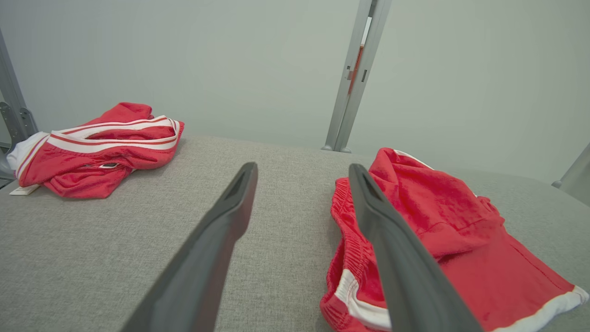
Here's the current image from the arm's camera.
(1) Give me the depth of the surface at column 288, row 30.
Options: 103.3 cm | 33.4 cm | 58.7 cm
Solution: 58.7 cm
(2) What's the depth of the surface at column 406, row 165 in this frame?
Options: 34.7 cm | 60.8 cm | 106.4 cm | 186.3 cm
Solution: 34.7 cm
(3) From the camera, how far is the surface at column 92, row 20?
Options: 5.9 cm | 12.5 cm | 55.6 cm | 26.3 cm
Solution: 55.6 cm
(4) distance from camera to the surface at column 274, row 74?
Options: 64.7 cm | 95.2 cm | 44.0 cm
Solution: 64.7 cm
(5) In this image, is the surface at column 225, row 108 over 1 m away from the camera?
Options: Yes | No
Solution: No
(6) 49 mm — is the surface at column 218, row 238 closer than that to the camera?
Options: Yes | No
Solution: No
